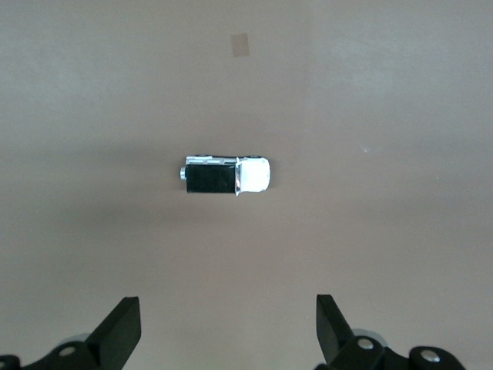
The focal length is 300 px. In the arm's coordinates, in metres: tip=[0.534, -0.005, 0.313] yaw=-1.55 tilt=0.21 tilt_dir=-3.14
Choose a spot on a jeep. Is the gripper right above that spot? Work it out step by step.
Jeep: at (228, 176)
Spot straight below the gripper: (241, 174)
Error right in the image ≈ -0.019 m
Error up in the image ≈ -0.001 m
Image right, in the arm's axes = (cos(yaw), sin(yaw)) = (cos(-1.55), sin(-1.55)) = (0.021, -1.000)
Image up, in the arm's axes = (-sin(yaw), cos(yaw)) = (1.000, 0.021)
Move = error right × image right + error up × image up = -0.019 × (0.021, -1.000) + (-0.001) × (1.000, 0.021) = (-0.001, 0.019) m
New position = tip + move = (0.534, -0.005) + (-0.001, 0.019) = (0.533, 0.014) m
Distance to move = √((-0.001)² + 0.019²) = 0.019 m
Lined up (within 0.02 m)? 0.019 < 0.02, so yes
